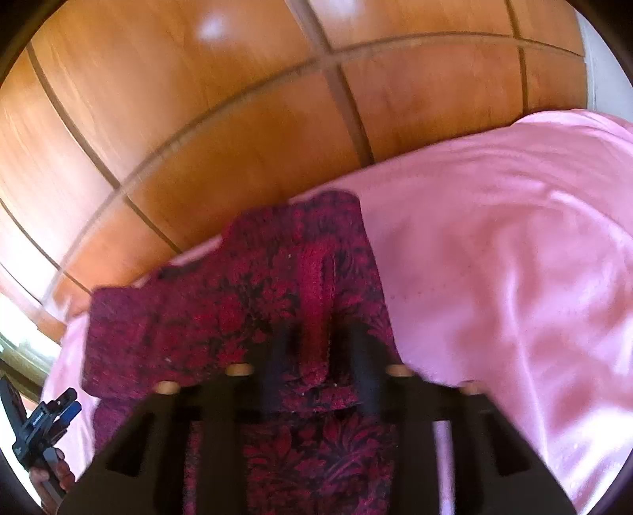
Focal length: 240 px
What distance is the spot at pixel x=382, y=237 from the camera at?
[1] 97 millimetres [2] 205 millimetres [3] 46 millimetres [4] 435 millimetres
[2] 205 millimetres
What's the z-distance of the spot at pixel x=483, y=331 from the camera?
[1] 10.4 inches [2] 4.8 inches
[2] 4.8 inches
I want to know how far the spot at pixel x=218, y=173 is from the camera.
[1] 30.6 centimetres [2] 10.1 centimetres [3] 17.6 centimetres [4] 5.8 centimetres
[1] 30.6 centimetres
